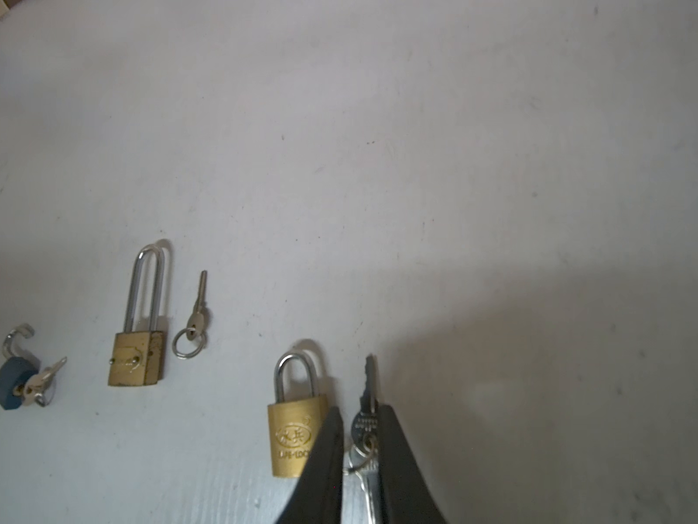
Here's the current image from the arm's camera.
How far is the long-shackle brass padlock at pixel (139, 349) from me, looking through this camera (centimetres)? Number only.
16.0
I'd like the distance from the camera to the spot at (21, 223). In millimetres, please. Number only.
270
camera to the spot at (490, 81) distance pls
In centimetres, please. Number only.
12.2
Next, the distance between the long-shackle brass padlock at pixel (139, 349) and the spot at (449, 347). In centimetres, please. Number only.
15.7
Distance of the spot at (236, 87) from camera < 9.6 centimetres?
No
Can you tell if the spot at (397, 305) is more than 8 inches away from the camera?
No
